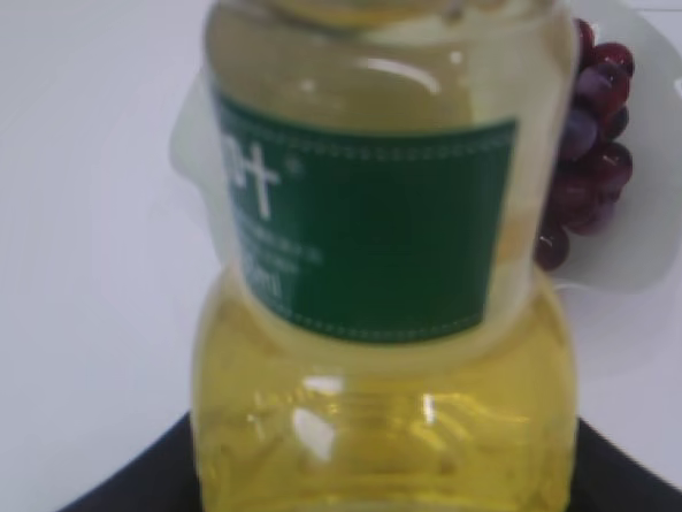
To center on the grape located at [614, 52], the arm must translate right.
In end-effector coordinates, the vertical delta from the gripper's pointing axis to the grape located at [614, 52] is three inches up.
